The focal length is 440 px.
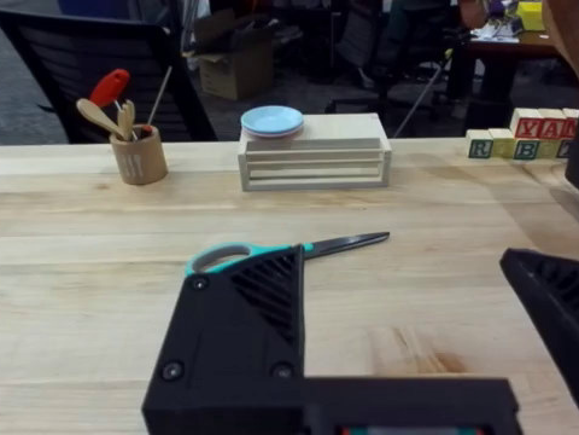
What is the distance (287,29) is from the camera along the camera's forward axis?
354.7cm

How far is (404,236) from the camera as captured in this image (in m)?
0.47

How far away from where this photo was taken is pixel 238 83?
3.13 metres

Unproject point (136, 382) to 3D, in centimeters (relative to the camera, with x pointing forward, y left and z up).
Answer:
(33.7, 11.5, -12.5)

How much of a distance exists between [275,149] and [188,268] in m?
0.20

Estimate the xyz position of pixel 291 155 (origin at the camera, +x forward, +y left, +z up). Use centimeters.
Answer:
(54.3, -0.3, 7.7)

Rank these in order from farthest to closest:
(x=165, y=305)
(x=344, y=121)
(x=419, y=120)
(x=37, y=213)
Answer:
1. (x=419, y=120)
2. (x=344, y=121)
3. (x=37, y=213)
4. (x=165, y=305)

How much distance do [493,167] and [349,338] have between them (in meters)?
0.36

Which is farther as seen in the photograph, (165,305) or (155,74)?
(155,74)

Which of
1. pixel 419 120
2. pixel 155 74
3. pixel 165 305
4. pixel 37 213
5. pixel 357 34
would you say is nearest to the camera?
pixel 165 305

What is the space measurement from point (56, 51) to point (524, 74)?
3.29 meters

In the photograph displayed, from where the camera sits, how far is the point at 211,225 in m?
0.50

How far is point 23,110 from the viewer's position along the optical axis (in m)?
2.97

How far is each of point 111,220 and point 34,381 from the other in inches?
8.28

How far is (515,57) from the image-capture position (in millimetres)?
1604

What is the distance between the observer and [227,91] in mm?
3210

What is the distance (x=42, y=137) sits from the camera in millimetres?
2634

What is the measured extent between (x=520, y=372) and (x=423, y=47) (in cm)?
219.0

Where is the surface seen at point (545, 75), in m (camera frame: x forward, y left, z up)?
(3.199, -1.905, 1.052)

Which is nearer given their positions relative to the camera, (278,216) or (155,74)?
(278,216)

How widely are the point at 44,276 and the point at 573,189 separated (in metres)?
0.61

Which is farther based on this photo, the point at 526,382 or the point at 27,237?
the point at 27,237

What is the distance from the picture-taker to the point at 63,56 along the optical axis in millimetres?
944
